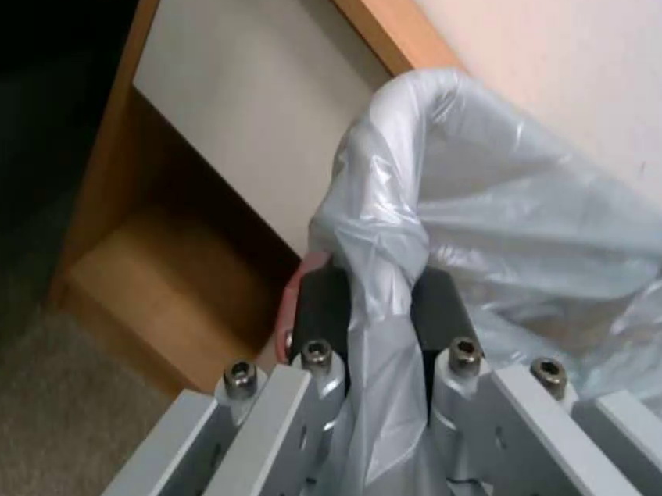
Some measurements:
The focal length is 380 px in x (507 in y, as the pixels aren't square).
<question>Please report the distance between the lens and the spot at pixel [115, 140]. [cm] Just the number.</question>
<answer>35.5</answer>
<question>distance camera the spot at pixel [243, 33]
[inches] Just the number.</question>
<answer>11.2</answer>
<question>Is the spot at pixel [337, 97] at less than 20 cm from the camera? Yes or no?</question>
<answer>No.</answer>
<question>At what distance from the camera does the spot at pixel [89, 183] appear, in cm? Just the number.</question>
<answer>38.0</answer>
